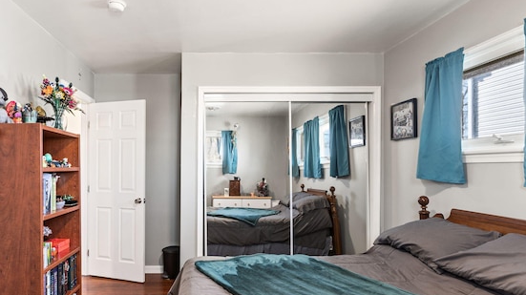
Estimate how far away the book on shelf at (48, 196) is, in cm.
256.8
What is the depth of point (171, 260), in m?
4.406
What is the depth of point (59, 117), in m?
2.908
